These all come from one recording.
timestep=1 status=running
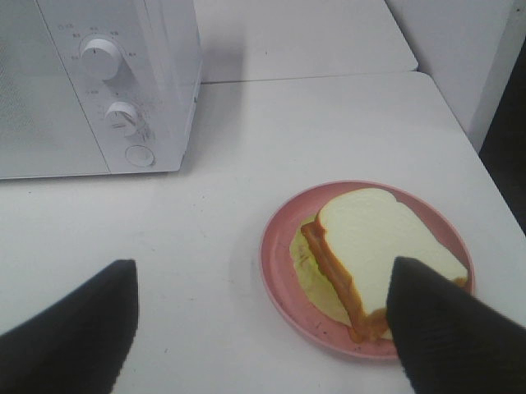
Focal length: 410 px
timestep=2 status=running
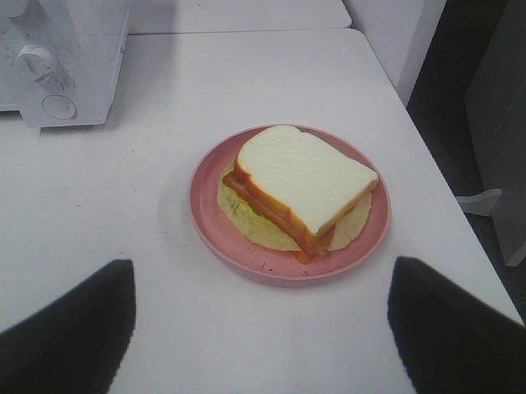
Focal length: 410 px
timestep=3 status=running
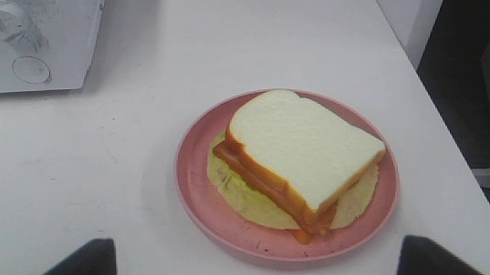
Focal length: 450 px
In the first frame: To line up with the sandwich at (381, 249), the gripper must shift right.
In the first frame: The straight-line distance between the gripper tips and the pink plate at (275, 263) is 32.1 centimetres.
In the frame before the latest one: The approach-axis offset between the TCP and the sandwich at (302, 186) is 27.3 centimetres.
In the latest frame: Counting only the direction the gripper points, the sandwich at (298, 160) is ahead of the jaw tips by 26.9 centimetres.
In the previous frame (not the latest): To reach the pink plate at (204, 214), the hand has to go left.
